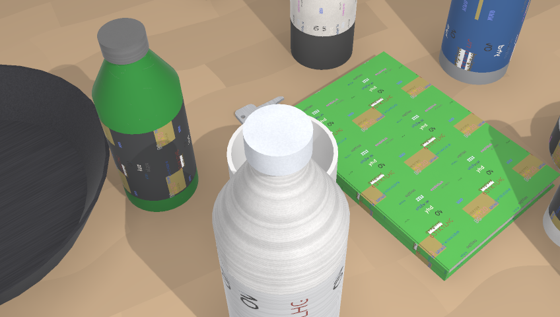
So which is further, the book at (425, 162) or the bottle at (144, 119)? book
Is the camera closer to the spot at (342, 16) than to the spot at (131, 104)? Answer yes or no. No.
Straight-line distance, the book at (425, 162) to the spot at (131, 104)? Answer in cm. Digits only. 23.4
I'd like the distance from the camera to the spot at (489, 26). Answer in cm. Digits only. 52.5
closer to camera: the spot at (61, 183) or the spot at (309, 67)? spot at (61, 183)
